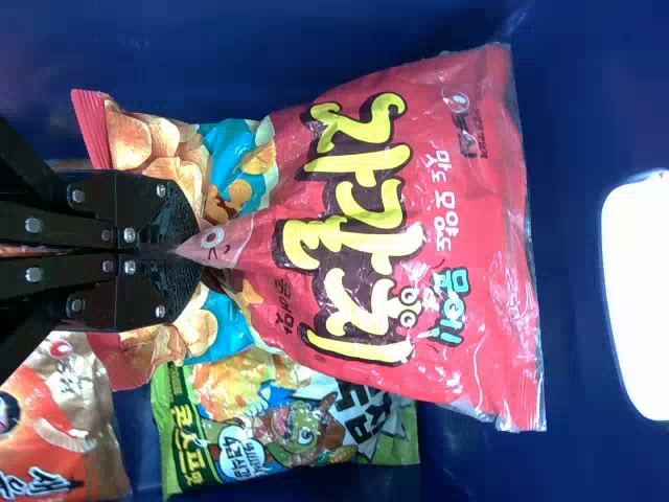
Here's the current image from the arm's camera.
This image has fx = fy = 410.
<question>So how far away from us is pixel (487, 182) in this picture? Give it in m. Round it.</question>
<answer>0.18m</answer>
<question>Find the depth of pixel (374, 186). Give it in m. Round it.</question>
<answer>0.17m</answer>
<question>So how far away from us is pixel (496, 75) in this picture? Give it in m. Round it.</question>
<answer>0.19m</answer>
<question>At what distance from the camera does pixel (458, 254) appear? Give it in m. Round it.</question>
<answer>0.17m</answer>
<question>How far is pixel (464, 230) from where the picture was taken? Give it in m. Round it.</question>
<answer>0.17m</answer>
<question>Give me the depth of pixel (395, 300). Give it in m. Round it.</question>
<answer>0.16m</answer>
<question>Give me the range from the camera to pixel (384, 299). Give it in m. Round it.</question>
<answer>0.16m</answer>
